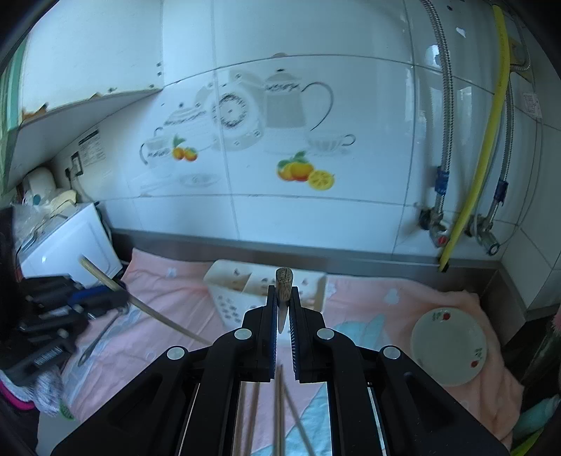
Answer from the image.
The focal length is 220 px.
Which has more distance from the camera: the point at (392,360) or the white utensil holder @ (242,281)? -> the white utensil holder @ (242,281)
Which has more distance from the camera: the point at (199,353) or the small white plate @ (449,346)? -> the small white plate @ (449,346)
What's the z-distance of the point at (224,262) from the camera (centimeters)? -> roughly 37cm
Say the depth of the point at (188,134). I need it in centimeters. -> roughly 36cm
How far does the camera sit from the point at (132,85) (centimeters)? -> roughly 23cm
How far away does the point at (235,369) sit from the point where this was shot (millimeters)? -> roughly 64mm
